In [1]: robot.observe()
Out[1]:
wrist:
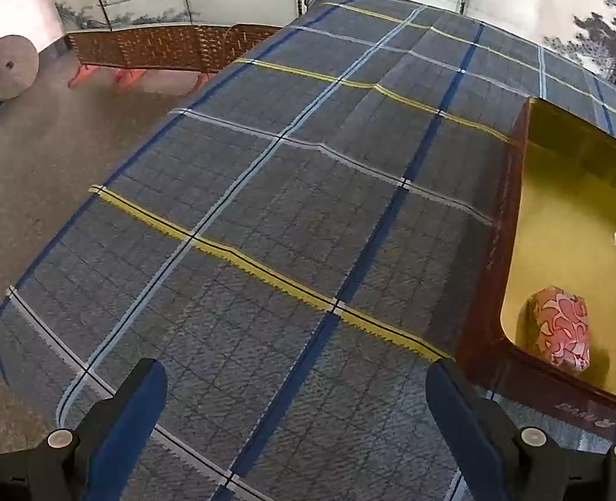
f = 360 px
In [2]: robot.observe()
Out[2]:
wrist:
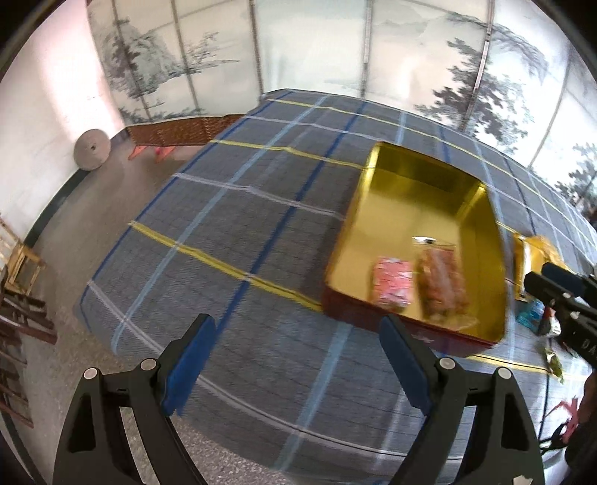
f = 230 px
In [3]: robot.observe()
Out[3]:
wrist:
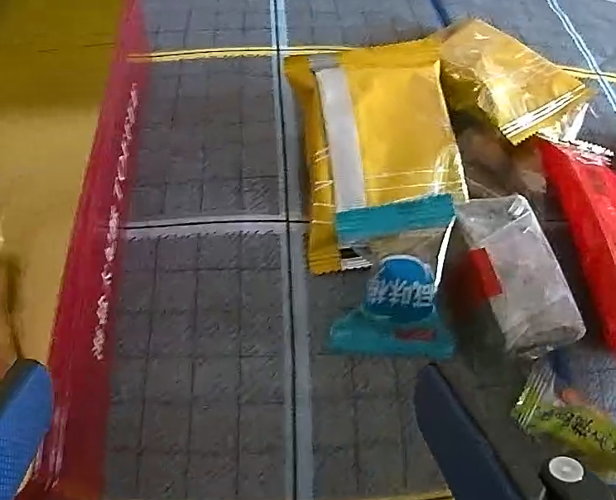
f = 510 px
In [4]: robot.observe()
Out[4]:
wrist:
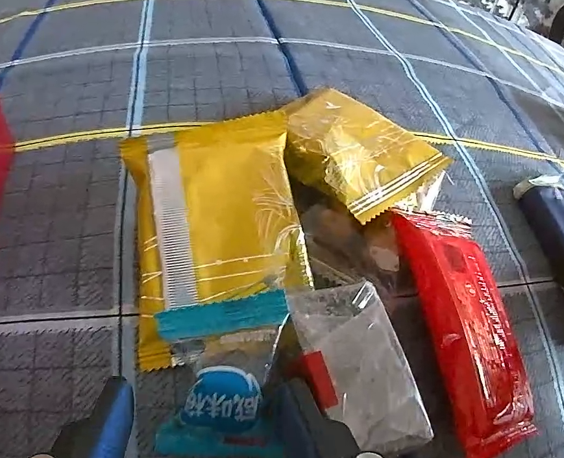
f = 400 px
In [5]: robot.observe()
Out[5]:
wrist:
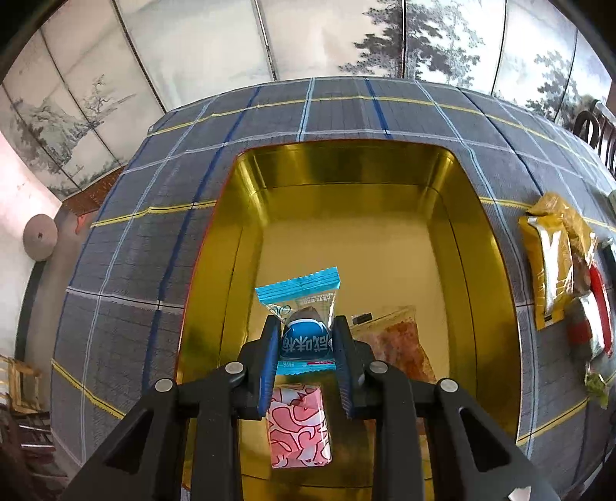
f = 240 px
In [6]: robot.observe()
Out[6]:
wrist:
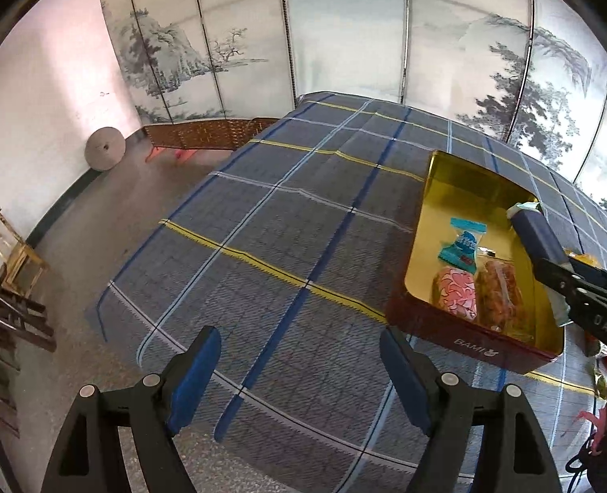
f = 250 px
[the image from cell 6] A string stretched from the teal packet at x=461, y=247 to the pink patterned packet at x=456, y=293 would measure 6.3 centimeters.
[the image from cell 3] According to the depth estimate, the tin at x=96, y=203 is 15.3 centimeters from the camera.
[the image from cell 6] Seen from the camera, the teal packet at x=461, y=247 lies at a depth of 21.3 centimeters.
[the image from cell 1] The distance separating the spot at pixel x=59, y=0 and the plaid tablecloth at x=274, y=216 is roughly 206.1 centimeters.
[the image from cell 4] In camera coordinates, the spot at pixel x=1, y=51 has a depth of 25.0 centimeters.
